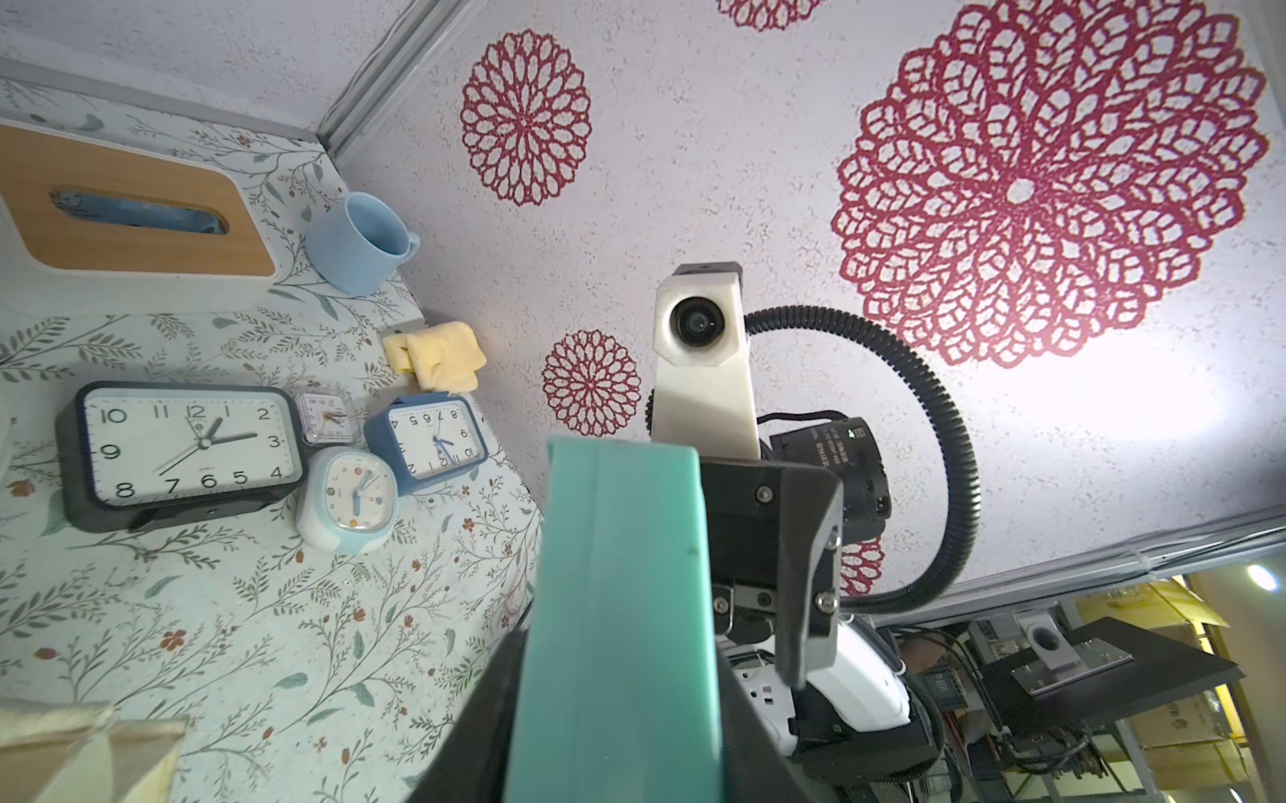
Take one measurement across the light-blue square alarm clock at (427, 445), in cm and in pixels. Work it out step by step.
Physical size ≈ 11.1 cm
Edges: (406, 396), (443, 481)
Size in pixels = √((443 − 406)² + (481 − 396)²) = 93 px
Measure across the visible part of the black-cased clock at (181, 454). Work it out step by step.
Physical size ≈ 11.0 cm
Edges: (173, 384), (189, 522)
Size in pixels = √((189 − 173)² + (522 − 384)²) = 139 px
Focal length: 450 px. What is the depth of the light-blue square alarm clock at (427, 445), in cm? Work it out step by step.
Distance = focal length × physical size ÷ size in pixels = 450 × 11.1 ÷ 93 = 53.7 cm
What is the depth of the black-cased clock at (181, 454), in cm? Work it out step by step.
Distance = focal length × physical size ÷ size in pixels = 450 × 11.0 ÷ 139 = 35.6 cm
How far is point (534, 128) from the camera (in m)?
0.641
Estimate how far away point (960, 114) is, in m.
0.495
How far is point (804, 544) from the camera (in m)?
0.169
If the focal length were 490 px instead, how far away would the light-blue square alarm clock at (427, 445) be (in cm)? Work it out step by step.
Distance = focal length × physical size ÷ size in pixels = 490 × 11.1 ÷ 93 = 58.5 cm
